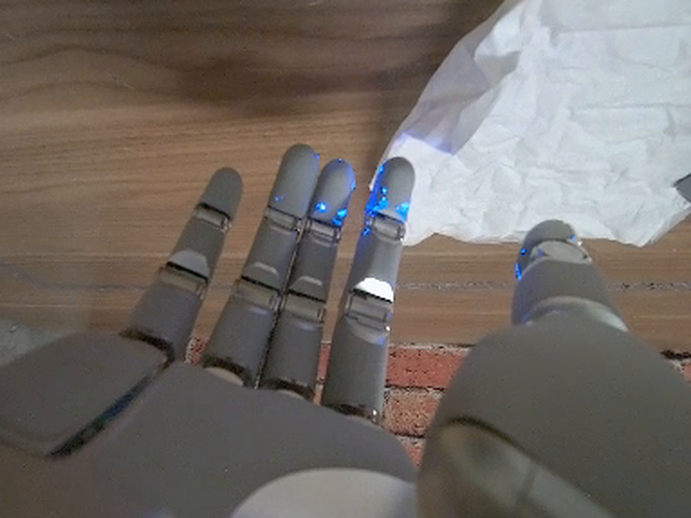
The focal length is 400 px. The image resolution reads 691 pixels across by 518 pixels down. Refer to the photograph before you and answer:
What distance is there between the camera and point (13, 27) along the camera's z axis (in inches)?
6.49

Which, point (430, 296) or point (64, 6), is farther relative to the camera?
point (430, 296)

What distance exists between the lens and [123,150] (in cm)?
23.5

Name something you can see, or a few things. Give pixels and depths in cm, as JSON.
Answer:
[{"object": "tissue", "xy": [641, 103], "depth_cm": 19.6}]

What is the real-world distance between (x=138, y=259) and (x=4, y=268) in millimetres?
170

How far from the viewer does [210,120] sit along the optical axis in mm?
211

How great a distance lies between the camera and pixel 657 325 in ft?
1.705

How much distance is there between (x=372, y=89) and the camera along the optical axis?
0.630 feet

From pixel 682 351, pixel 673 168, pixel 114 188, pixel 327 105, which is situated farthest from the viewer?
pixel 682 351

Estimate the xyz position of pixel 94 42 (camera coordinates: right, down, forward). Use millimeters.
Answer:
(-106, -83, 171)

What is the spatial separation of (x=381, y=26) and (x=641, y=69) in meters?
0.110

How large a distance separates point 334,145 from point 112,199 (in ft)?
0.565

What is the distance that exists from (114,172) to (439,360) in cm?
53.2

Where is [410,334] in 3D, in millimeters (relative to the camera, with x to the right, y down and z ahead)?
(98, 110, 617)

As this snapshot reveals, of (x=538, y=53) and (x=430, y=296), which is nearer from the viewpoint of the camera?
(x=538, y=53)

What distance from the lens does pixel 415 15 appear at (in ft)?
0.526

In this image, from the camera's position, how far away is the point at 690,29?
0.164 metres

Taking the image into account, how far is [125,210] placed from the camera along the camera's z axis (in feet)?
0.977
